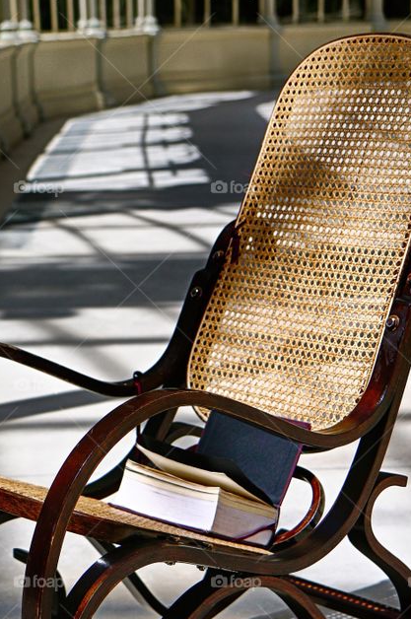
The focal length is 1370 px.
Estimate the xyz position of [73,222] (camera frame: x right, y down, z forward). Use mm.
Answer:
(-772, -510, 8018)

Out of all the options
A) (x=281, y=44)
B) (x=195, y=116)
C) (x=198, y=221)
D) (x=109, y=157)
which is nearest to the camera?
(x=198, y=221)

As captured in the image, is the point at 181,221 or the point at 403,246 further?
the point at 181,221

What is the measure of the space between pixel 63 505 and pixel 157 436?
2.62ft

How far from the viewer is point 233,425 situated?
8.52ft

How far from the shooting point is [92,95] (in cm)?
1568

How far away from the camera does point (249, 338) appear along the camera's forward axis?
272 cm

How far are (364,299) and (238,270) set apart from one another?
1.11 feet

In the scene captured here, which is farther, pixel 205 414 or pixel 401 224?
pixel 205 414

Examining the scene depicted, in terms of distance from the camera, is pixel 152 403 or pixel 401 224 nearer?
pixel 152 403

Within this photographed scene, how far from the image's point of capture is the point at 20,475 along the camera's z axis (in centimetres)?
364

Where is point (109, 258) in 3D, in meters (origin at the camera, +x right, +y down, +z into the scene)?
(-0.48, -0.25, 6.83)

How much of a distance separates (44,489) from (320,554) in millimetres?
480

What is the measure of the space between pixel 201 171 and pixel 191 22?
9137mm

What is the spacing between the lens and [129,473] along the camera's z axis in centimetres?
232

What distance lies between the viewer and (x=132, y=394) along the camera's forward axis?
2721 millimetres

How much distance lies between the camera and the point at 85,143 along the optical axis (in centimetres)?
1217

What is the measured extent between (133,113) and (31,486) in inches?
520

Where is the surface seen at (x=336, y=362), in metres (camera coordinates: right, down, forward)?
(0.24, 0.10, 2.58)

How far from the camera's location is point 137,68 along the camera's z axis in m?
17.4

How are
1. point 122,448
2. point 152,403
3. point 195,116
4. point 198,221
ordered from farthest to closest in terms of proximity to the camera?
point 195,116 → point 198,221 → point 122,448 → point 152,403

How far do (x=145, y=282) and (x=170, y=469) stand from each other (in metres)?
3.96

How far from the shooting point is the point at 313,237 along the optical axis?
8.86ft
